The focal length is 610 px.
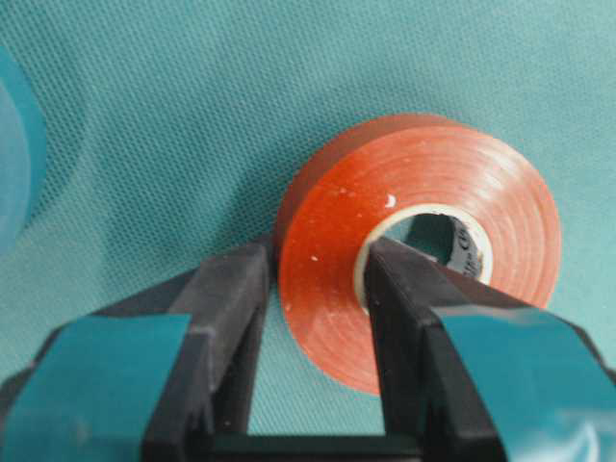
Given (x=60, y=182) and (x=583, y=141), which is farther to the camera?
(x=583, y=141)

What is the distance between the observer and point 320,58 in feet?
0.51

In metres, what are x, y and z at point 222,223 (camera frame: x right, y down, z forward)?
(-0.020, -0.001, 0.164)

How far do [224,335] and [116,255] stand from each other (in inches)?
2.72

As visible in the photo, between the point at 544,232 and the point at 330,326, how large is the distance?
5.7 cm

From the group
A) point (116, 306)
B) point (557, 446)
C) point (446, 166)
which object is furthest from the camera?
point (446, 166)

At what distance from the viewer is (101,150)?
151 millimetres

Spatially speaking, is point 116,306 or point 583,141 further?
point 583,141

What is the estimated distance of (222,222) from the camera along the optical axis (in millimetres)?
164

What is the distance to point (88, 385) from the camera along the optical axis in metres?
0.08

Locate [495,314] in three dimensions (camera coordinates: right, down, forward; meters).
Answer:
(0.031, 0.014, 0.096)

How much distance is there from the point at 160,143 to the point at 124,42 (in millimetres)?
25

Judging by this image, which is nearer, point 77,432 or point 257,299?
point 77,432

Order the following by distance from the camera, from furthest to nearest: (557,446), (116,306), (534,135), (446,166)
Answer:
(534,135)
(446,166)
(116,306)
(557,446)

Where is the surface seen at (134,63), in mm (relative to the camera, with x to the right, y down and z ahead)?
(-39, -39, 145)

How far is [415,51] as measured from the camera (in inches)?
6.29

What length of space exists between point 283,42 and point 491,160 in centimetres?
5.8

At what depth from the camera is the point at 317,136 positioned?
162 millimetres

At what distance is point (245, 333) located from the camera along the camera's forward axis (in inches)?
5.22

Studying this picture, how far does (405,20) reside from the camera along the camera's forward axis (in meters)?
0.16

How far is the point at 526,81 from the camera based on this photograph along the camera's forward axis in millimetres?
169

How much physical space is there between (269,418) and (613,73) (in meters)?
0.14

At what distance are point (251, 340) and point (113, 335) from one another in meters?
0.05
